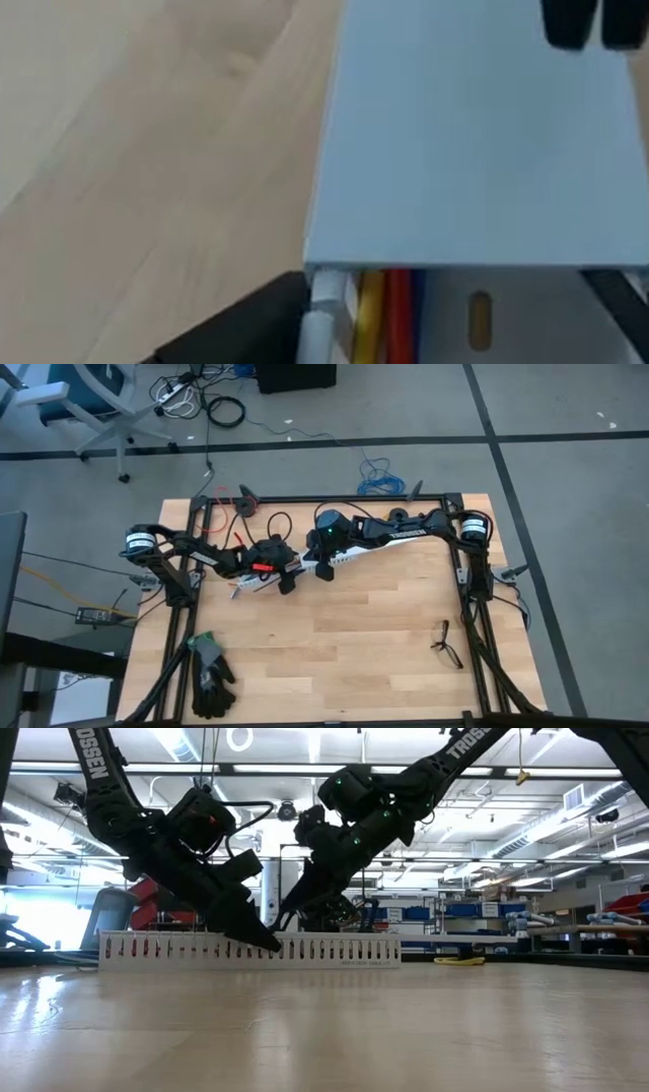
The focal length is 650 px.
Operator: Could you estimate how far the cover near x=481, y=81 is from the camera? Answer in a sentence.
Robot: The depth is 10.5 centimetres.
Operator: Could you estimate how far the spot at pixel x=349, y=89 is from the camera? Answer in a sentence.
Robot: The depth is 10.9 centimetres.
Operator: Could you estimate how far the spot at pixel x=368, y=165 is from the camera? Answer in a sentence.
Robot: The depth is 10.0 centimetres.
Operator: Could you estimate how far the spot at pixel x=77, y=59 is from the camera? Answer in a sentence.
Robot: The depth is 20.0 centimetres.
Operator: Could you estimate how far the spot at pixel x=115, y=274 is from the camera? Answer in a sentence.
Robot: The depth is 15.5 centimetres.
Operator: Could you estimate how far the spot at pixel x=574, y=218 is from the camera? Answer in a sentence.
Robot: The depth is 8.9 centimetres.
